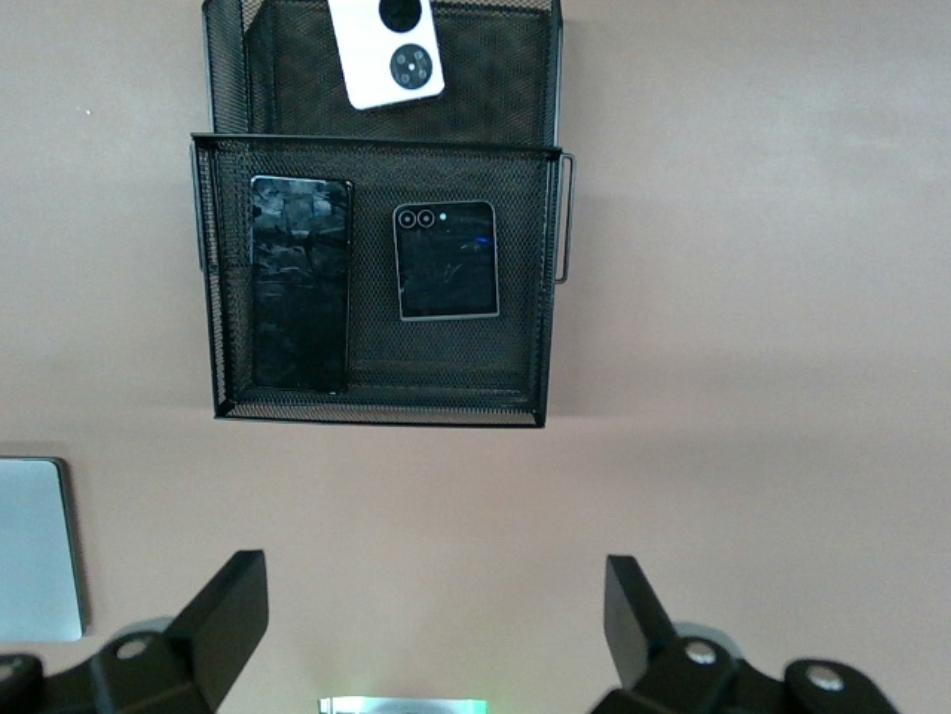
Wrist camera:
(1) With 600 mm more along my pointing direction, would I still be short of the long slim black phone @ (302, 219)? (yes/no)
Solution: No.
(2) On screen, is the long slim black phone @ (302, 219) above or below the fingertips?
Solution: Above.
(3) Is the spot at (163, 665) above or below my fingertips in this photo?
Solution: Below.
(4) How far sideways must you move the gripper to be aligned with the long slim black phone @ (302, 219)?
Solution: Left by 11.2 cm.
